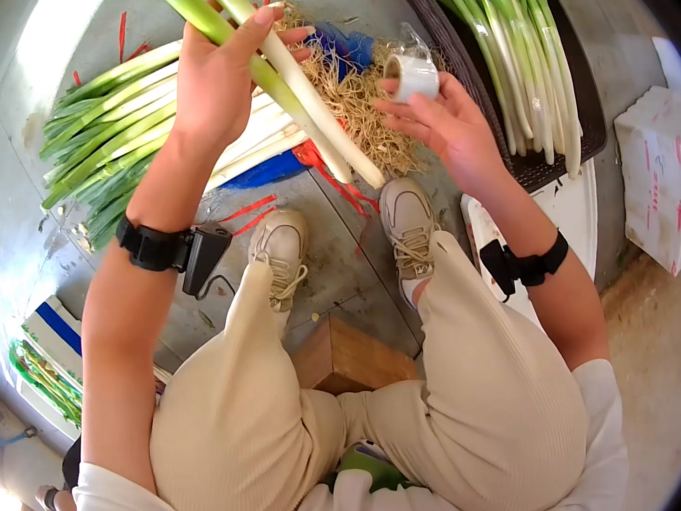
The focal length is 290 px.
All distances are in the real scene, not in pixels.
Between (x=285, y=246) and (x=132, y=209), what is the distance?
0.341 m

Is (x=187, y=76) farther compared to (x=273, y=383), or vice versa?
(x=273, y=383)

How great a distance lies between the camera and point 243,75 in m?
0.180

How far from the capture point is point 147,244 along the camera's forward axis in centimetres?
19.9

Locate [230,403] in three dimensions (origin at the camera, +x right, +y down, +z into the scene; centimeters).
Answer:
(-9.0, 12.5, 20.6)

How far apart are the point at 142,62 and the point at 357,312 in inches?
28.27

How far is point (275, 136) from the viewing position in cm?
46.6

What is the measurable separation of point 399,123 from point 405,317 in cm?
52.4

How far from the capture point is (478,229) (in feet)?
1.824

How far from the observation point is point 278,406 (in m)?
0.241

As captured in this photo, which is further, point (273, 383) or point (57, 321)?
point (57, 321)

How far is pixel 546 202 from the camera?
1.917 feet

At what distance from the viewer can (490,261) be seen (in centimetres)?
32.1

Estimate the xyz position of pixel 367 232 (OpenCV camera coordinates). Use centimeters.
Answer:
(5.7, -4.7, 59.2)

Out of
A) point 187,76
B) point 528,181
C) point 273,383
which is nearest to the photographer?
point 187,76

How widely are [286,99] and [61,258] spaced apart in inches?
32.31

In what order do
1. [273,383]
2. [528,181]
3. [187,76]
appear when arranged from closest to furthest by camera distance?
[187,76]
[273,383]
[528,181]

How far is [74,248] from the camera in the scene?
527mm

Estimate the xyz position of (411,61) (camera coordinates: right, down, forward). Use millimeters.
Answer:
(76, -189, 228)

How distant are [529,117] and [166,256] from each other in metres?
0.647

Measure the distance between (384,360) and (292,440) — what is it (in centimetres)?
45.8

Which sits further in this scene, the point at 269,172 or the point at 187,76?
the point at 269,172

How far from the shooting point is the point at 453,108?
247 millimetres
